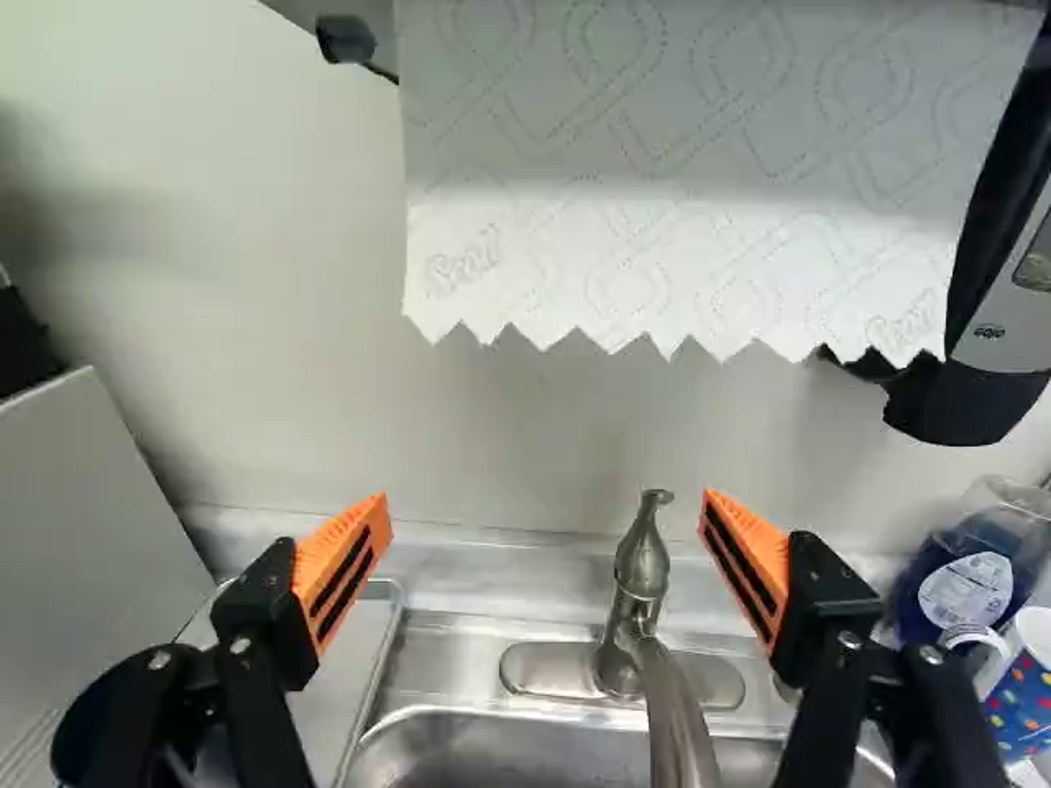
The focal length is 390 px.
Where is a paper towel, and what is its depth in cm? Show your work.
Pixel: (731, 173)
Opposite edges: (408, 182), (972, 182)
Size in pixels = 972 - 408 = 564 px
Real size ≈ 20.2 cm
Distance from the camera = focal length × real size / size in pixels = 390 × 20.2 / 564 = 14.0 cm
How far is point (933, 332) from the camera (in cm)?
14.8
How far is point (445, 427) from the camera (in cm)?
41.5
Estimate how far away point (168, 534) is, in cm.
39.9
